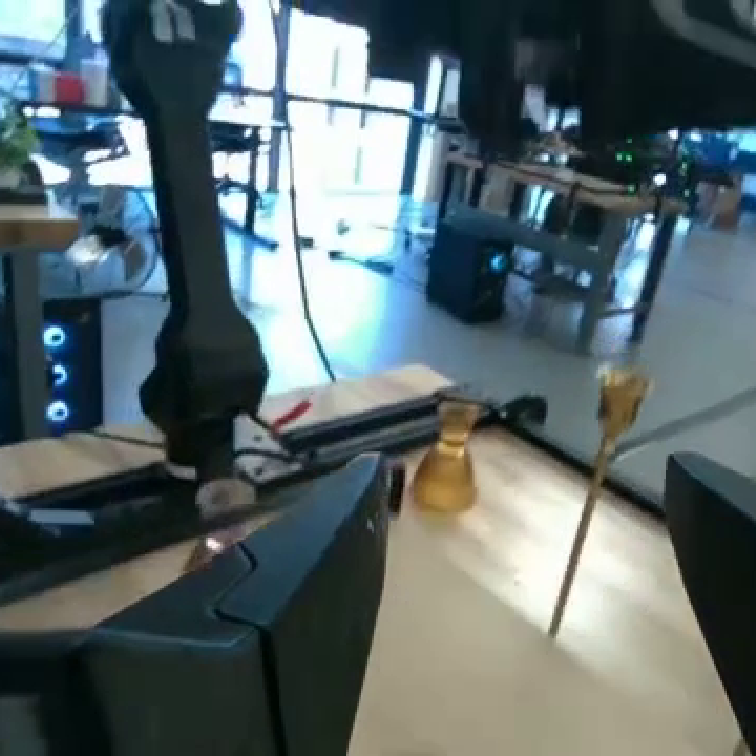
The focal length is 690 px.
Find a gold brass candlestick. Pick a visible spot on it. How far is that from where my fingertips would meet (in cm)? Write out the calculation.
Where the fingertips would meet: pixel (543, 489), depth ~ 10.9 cm
Gold brass candlestick: pixel (446, 479), depth ~ 66.3 cm
Forward = object depth - fingertip depth = 66.3 - 10.9 = 55.4 cm
Right of the fingertips ~ -4.0 cm
Down from the fingertips ~ 8.5 cm
Distance = sqrt(forward**2 + right**2 + down**2) = sqrt(55.4**2 + (-4.0)**2 + 8.5**2) = 56.2 cm
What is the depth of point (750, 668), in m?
0.08
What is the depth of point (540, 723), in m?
0.45
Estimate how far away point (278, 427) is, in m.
0.69
